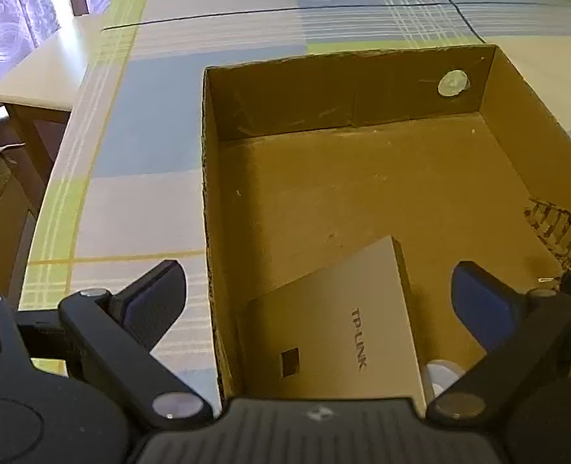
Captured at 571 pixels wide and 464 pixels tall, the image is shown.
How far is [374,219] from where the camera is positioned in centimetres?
29.6

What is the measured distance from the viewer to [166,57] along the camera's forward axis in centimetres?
41.6

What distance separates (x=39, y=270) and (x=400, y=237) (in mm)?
229

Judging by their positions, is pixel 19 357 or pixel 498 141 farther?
pixel 498 141

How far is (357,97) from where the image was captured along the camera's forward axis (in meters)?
0.326

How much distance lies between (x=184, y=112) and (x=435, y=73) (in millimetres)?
196

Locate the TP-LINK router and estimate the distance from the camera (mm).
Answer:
(340, 341), 207 mm

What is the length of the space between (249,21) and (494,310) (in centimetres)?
41.8

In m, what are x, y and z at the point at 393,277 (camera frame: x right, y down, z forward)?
(0.045, 0.020, 0.201)

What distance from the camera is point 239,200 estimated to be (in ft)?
1.010

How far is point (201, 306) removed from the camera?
0.878ft

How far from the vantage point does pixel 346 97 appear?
32.5 cm

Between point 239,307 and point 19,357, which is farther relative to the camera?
point 239,307

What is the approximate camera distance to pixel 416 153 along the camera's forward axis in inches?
12.93

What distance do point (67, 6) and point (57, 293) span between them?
131.2cm

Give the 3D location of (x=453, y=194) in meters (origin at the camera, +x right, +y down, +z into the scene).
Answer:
(0.110, -0.023, 0.305)

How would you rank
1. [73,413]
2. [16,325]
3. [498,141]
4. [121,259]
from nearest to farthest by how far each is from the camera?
1. [73,413]
2. [16,325]
3. [121,259]
4. [498,141]

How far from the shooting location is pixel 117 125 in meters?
0.361

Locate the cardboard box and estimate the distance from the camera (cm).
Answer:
(535, 107), 27.8 cm
